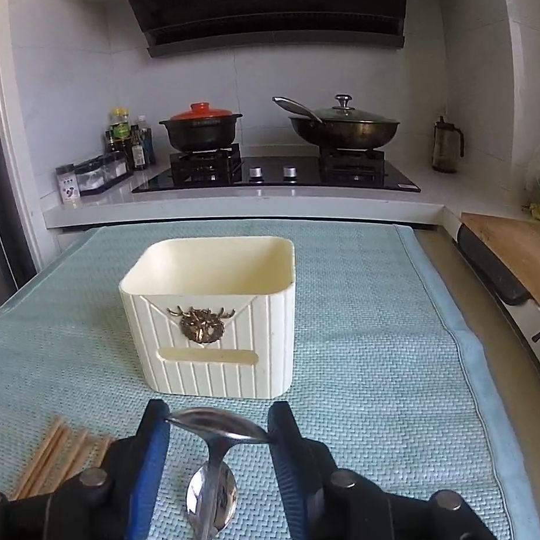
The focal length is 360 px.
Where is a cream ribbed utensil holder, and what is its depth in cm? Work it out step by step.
Pixel: (217, 313)
Opposite edges: (127, 317), (293, 317)
Size in the image = 293 - 127 = 166 px
Real size ≈ 15.1 cm
Depth = focal length · real size / size in the image = 360 · 15.1 / 166 = 32.7 cm
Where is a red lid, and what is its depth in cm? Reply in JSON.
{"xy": [202, 111], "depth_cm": 92.3}
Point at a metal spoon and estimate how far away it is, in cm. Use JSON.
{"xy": [217, 424], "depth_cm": 12.3}
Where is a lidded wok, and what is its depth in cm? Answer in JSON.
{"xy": [342, 126], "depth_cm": 77.6}
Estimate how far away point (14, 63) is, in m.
0.657
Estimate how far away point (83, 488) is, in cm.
7.0
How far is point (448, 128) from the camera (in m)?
0.876
